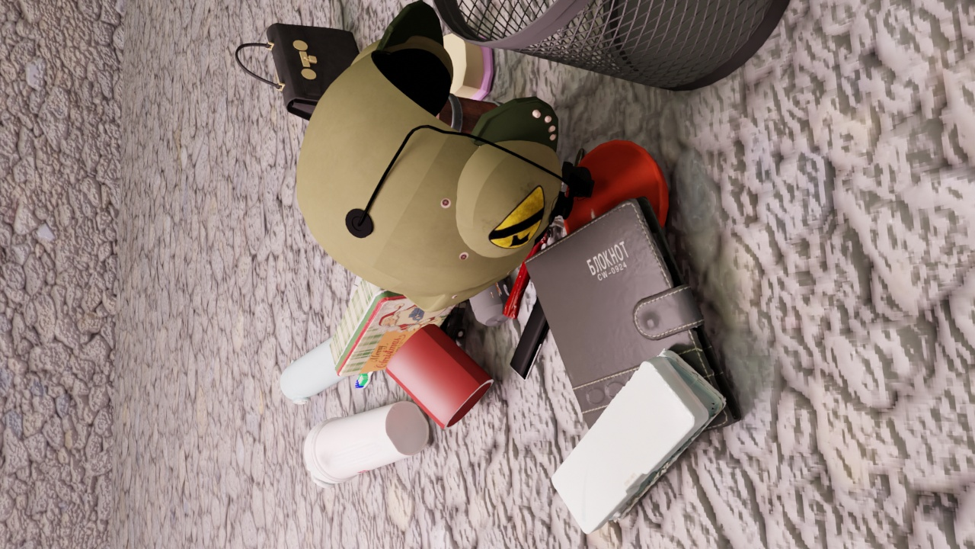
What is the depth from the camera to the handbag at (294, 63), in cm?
107.9
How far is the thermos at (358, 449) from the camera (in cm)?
97.8
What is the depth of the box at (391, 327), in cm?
84.4
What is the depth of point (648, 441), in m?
0.59
